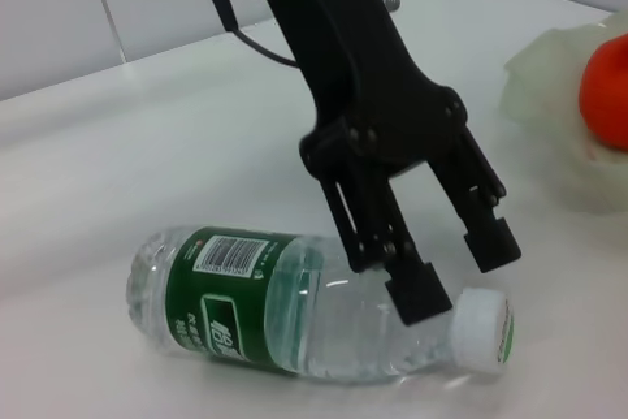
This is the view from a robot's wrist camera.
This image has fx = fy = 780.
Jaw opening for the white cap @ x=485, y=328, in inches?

1.0 inches

